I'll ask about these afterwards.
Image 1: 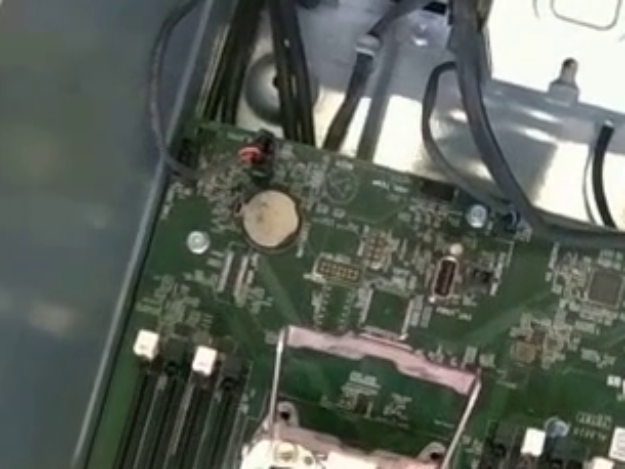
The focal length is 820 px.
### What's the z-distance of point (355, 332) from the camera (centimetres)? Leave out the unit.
28.9

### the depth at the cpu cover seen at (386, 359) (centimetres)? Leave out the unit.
28.6

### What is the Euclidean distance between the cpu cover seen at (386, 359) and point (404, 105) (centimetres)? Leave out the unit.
9.9

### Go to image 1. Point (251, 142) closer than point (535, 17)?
No.

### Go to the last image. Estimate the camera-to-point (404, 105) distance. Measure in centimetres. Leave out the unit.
31.8

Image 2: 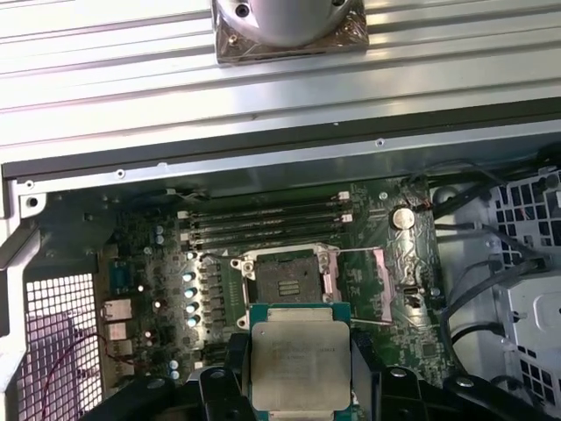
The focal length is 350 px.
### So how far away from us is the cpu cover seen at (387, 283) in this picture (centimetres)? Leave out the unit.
32.2

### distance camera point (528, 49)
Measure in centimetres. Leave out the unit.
35.8

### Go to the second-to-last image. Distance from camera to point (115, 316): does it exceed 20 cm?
Yes.

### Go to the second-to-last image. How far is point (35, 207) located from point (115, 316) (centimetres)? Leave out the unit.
8.9

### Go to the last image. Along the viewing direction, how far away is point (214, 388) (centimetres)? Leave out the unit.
9.9

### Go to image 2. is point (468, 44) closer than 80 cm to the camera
Yes.

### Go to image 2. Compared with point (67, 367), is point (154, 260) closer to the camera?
No.

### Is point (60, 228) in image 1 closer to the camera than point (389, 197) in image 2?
Yes.

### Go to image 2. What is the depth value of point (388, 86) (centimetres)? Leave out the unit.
36.0

